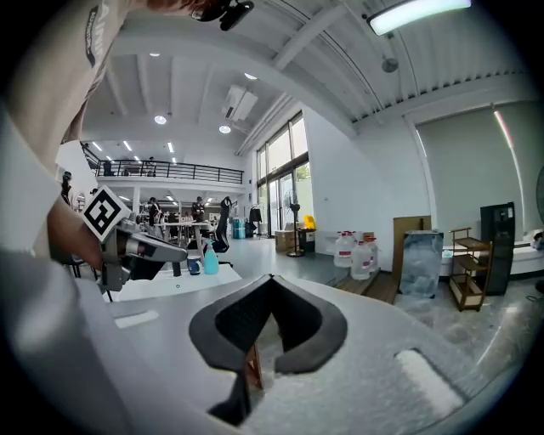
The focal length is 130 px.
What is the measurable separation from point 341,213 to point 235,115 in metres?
5.11

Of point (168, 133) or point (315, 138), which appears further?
point (168, 133)

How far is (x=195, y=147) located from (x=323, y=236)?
6730 mm

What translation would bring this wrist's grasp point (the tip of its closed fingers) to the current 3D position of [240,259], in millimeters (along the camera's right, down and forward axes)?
(-627, 839, 2309)

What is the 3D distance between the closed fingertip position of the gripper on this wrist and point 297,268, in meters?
2.02

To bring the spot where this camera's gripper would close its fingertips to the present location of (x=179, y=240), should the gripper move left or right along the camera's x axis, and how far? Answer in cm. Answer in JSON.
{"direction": "left", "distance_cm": 162.1}

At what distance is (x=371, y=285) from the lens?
4.241 ft

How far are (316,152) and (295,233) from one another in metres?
2.00

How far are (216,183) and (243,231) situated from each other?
8.826 feet

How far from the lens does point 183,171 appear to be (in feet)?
16.50

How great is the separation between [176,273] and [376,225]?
261.7cm

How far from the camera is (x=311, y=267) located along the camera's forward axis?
1.91 metres

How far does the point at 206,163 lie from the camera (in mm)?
5618

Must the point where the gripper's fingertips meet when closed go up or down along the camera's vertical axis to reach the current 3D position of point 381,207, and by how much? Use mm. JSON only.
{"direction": "up", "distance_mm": 165}

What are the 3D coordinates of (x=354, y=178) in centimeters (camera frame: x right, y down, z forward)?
(154.9, -67.6, 215.2)

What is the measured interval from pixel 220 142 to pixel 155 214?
15.842ft

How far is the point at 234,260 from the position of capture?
2332mm

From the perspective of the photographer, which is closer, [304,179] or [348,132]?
[348,132]

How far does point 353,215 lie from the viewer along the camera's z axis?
2207 mm

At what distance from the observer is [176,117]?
422.0 centimetres

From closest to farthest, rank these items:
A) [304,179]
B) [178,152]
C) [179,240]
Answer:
[179,240], [304,179], [178,152]

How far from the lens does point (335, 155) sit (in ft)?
8.06

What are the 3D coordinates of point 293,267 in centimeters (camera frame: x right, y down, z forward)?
(33.0, 85.1, 196.5)

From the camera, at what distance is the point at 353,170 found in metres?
2.17

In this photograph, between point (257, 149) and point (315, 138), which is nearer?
point (315, 138)

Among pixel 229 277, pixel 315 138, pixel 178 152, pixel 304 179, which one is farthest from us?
pixel 178 152

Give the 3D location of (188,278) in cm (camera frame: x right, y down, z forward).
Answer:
(-42.2, 31.8, 53.3)
